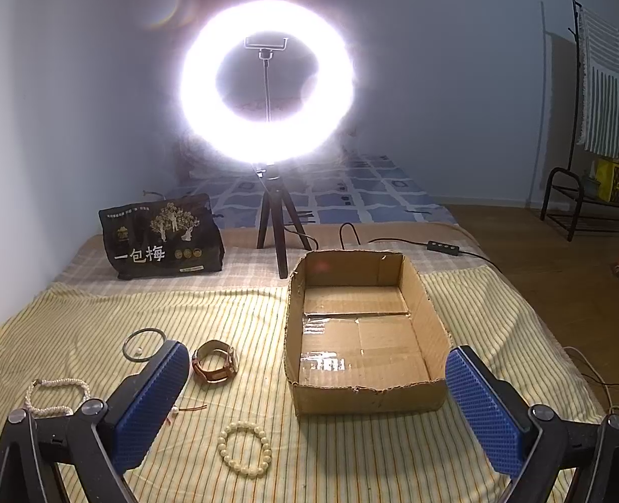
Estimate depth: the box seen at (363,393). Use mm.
Looks like 259 mm.

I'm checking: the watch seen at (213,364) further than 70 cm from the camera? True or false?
False

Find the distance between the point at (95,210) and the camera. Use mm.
It's about 724 mm away.

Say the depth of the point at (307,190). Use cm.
It's about 107.6 cm away.

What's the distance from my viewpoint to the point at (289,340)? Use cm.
Maybe 33.2 cm.

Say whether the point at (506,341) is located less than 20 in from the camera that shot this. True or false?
True

